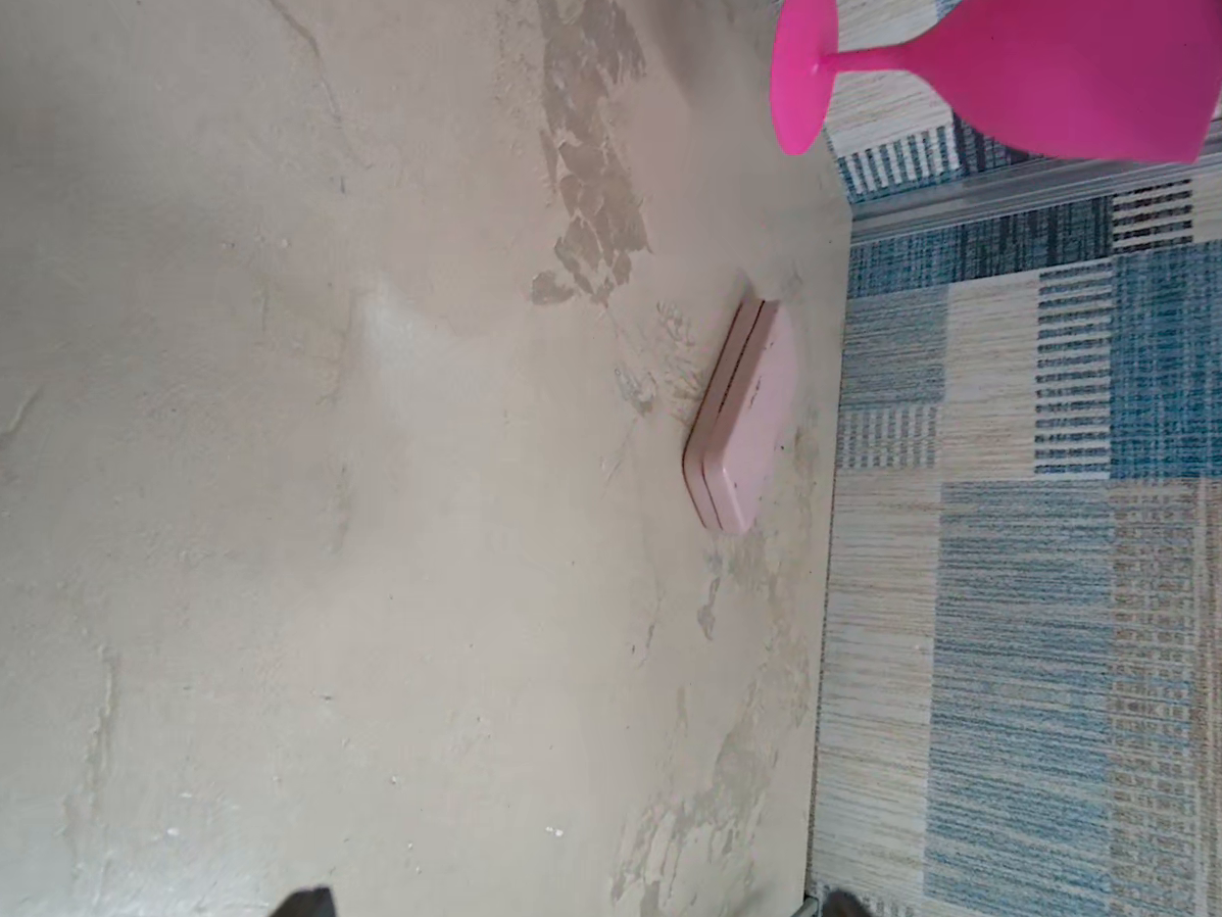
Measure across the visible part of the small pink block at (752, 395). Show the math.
Actual size ≈ 16.0 cm
Edges: (705, 524), (784, 309)
Apparent size = √((784 − 705)² + (524 − 309)²) = 229 px
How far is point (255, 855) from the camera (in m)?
0.197
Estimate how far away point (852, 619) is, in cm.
76.8
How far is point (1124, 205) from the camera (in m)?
0.680
